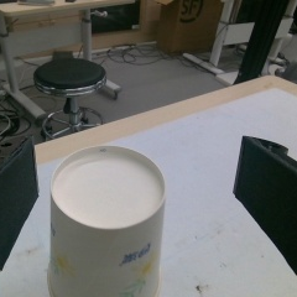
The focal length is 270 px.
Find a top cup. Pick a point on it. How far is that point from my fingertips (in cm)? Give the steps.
Where the fingertips would meet: at (135, 165), depth ≈ 11.4 cm
Top cup: at (108, 223), depth ≈ 10.6 cm
Ahead = object depth - fingertip depth = 10.6 - 11.4 = -0.8 cm
Right of the fingertips ≈ -1.1 cm
Down from the fingertips ≈ 2.2 cm
Distance = √(ahead² + right² + down²) = √((-0.8)² + (-1.1)² + 2.2²) = 2.6 cm
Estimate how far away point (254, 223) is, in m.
0.321
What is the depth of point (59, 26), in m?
1.748
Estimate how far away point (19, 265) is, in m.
0.272
